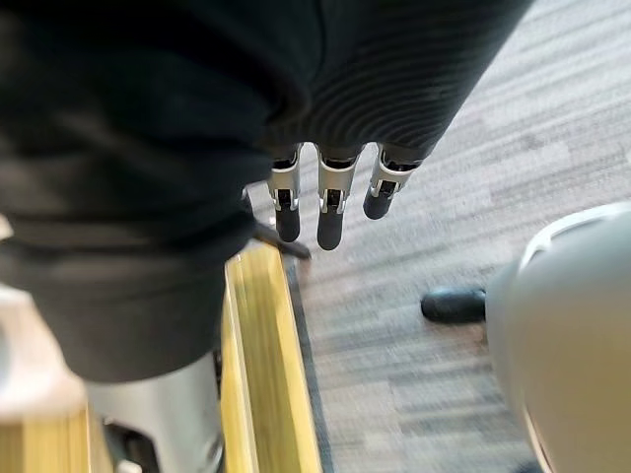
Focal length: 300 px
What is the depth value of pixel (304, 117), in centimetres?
Pixel (304, 117) sits about 6.7 centimetres away.
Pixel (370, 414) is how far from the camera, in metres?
It's roughly 0.530 metres from the lens.
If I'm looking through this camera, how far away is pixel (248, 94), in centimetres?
Approximately 4.6 centimetres.
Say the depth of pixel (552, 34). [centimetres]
It's roughly 51.2 centimetres from the lens.
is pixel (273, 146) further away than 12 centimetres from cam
nope
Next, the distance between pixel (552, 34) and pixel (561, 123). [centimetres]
I'd say 17.3 centimetres.
